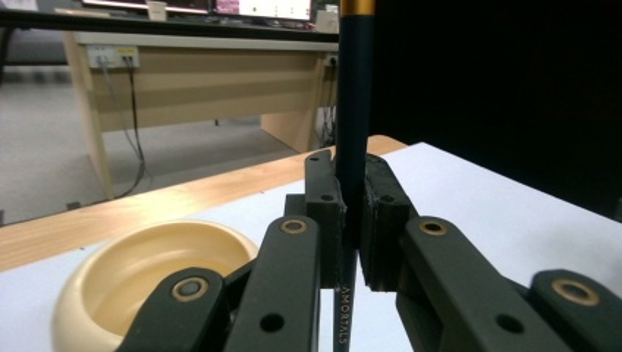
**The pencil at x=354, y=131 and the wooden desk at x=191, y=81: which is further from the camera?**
the wooden desk

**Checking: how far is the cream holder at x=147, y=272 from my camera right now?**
186 mm

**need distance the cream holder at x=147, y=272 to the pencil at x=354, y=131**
161 mm

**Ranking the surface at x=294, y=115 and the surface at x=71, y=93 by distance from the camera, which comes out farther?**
the surface at x=71, y=93

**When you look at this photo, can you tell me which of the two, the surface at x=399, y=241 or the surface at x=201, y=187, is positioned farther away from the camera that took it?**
the surface at x=201, y=187

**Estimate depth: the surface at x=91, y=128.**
1402 mm

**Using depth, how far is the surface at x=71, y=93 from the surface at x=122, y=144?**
1374 mm

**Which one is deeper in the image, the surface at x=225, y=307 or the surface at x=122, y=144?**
the surface at x=122, y=144

